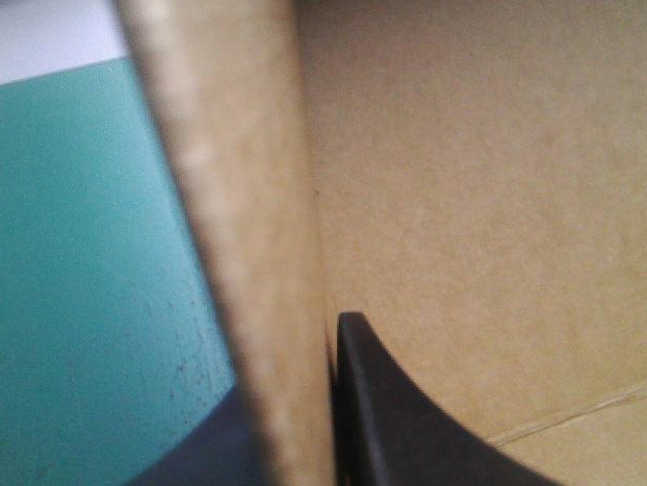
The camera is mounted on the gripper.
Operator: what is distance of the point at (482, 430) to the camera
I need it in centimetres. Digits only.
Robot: 19.2
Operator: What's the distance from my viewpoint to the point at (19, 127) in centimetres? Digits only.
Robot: 46.7
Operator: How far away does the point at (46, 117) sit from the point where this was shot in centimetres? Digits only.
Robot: 47.3
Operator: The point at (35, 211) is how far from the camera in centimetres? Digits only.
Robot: 43.3
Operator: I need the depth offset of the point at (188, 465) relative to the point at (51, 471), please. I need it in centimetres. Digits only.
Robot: -29.1
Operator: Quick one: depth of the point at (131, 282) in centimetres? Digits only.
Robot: 41.1
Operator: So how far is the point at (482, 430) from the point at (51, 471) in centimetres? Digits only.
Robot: 30.4
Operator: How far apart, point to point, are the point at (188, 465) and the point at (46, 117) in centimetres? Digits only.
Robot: 49.5
